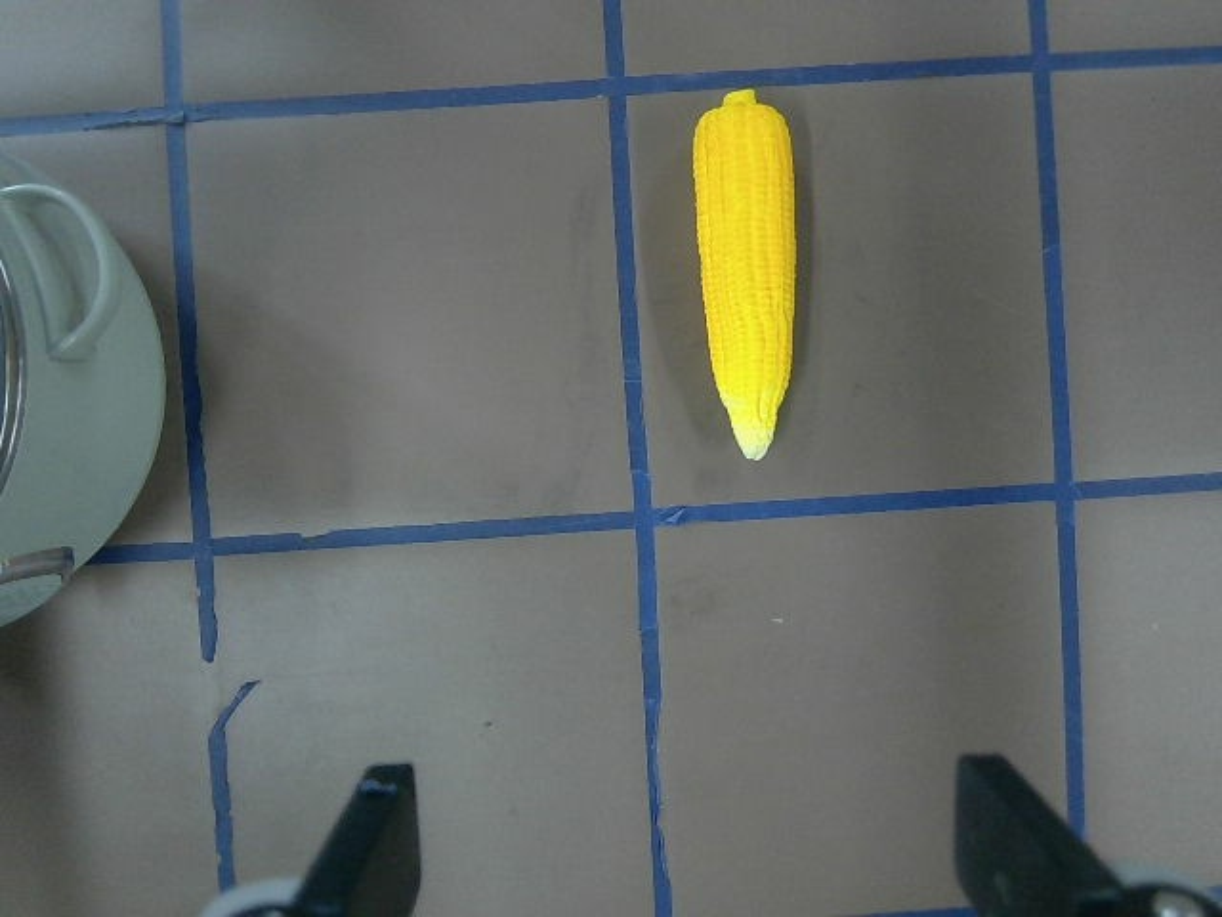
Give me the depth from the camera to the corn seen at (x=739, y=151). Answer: About 44.4 cm from the camera.
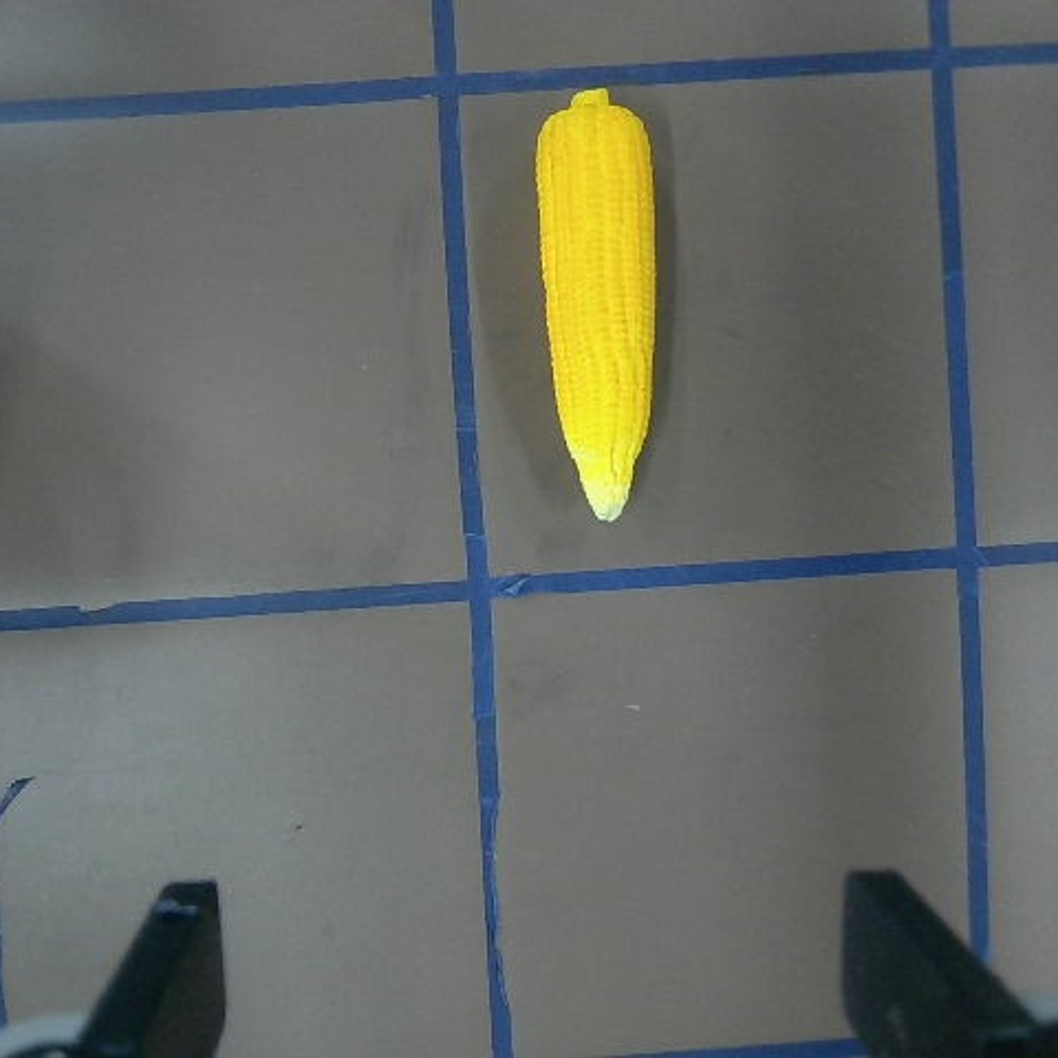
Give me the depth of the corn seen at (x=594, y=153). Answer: About 43.9 cm from the camera.
